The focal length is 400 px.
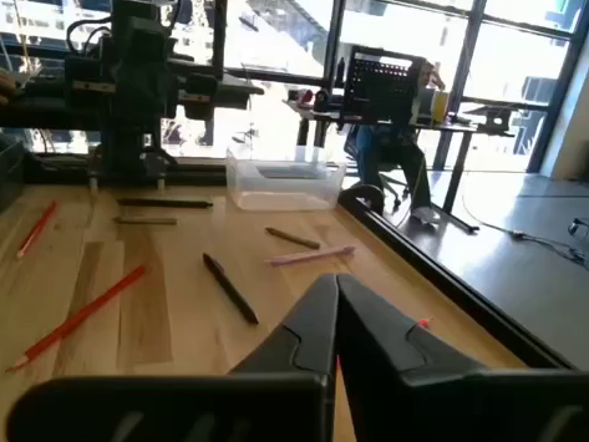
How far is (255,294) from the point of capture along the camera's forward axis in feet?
1.455

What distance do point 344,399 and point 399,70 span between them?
8.238 feet

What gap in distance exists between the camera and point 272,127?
11.098 feet

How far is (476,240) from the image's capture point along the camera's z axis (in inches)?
118.83

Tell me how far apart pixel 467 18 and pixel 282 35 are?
195.6 centimetres

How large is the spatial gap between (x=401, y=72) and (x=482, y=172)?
2.845 metres

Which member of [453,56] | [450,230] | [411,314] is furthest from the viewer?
[453,56]

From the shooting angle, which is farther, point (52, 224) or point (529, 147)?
point (529, 147)

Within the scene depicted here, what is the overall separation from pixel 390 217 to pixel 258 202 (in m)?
2.714

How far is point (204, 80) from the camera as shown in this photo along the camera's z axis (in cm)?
56.9

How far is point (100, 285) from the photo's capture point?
0.421m

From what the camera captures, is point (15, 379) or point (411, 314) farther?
point (411, 314)

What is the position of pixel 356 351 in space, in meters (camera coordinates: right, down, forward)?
(0.012, 0.026, 0.080)

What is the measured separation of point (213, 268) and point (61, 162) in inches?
16.34

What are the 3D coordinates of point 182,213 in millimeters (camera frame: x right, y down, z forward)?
(-173, -12, 625)

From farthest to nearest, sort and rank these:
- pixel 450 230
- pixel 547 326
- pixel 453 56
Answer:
1. pixel 453 56
2. pixel 450 230
3. pixel 547 326

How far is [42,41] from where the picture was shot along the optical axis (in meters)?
2.990

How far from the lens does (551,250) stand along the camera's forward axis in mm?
2984

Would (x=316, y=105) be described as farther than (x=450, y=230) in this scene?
No

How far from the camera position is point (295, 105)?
9.109 feet

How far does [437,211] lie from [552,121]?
246.2cm

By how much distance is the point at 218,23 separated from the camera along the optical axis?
4.603ft

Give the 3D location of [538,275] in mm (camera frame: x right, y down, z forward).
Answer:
(1577, 354, 2559)
